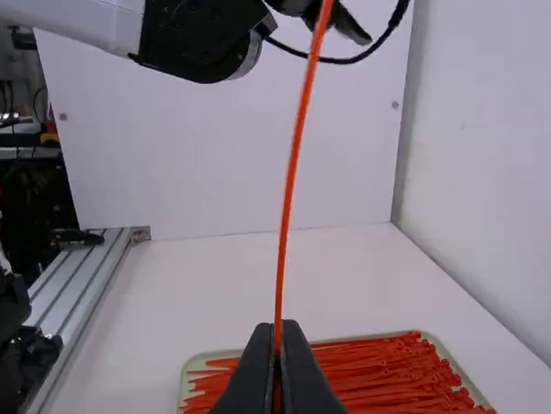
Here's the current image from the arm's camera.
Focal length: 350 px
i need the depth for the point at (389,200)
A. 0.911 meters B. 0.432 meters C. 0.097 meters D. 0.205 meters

A.

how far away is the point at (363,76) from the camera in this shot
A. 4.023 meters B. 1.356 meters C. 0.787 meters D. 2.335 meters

C.

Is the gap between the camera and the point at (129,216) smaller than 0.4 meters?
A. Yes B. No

B.

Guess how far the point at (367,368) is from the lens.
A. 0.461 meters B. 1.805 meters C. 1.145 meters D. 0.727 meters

A.

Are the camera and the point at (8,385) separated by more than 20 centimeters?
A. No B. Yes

B.

